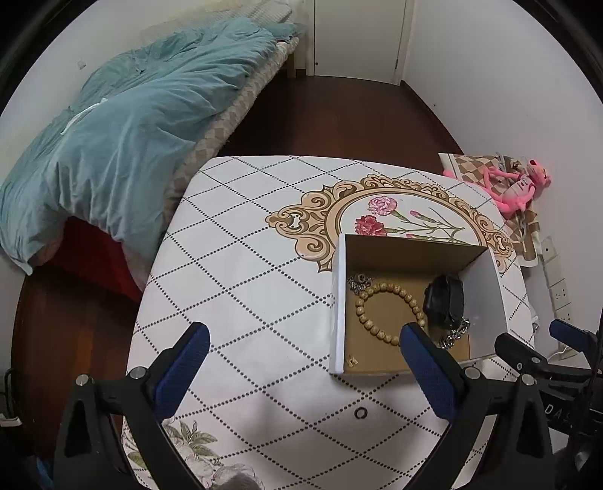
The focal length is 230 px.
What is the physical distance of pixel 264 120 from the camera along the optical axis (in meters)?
1.26

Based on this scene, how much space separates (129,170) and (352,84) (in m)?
2.15

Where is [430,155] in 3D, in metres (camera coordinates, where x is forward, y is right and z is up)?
(1.121, 0.748, 0.595)

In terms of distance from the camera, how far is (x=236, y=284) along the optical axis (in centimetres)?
25.9

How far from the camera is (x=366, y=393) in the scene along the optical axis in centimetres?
19.9

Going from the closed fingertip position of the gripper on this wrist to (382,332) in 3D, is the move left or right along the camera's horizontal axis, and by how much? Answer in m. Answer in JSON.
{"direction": "right", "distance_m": 0.083}

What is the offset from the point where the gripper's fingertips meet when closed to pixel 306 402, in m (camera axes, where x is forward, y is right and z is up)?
(0.066, 0.004, -0.110)

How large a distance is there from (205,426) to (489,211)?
0.54 m

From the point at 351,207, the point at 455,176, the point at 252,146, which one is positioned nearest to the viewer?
the point at 351,207

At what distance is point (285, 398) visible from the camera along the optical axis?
0.20 m

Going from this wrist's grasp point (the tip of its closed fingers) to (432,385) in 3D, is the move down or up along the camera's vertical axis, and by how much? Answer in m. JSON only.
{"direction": "down", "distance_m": 0.017}

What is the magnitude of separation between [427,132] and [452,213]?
54.03 inches

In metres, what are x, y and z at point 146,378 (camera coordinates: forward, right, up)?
(0.060, -0.057, -0.044)

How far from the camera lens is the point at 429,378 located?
74 mm

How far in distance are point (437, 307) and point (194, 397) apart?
27.9 cm

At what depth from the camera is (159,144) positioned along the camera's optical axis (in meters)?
0.27

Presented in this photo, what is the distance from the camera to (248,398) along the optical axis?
197 mm

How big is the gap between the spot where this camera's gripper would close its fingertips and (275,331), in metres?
0.12

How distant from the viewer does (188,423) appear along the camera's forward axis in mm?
177

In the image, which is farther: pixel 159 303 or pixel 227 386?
pixel 159 303

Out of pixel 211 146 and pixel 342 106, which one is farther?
pixel 342 106

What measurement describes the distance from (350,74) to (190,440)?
101.24 inches

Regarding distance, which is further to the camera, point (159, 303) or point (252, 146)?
point (252, 146)

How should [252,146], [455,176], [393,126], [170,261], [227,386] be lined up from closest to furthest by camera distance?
[227,386] → [170,261] → [455,176] → [252,146] → [393,126]

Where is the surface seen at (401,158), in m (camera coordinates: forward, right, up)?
(1.080, 0.524, 0.519)

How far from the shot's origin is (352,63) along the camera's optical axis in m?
1.59

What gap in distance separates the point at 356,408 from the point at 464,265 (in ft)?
0.68
